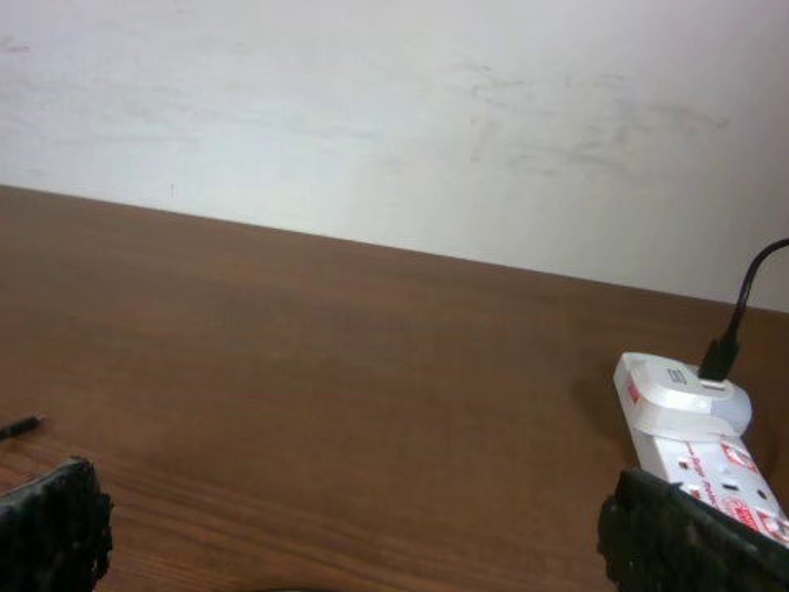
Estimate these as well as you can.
### From the wrist camera, does the white adapter at column 687, row 416 show up left or right of the gripper?
right

### Would moving the gripper 40 cm in its pointing direction leave it still before the white adapter at column 687, row 416? Yes or no?
No.

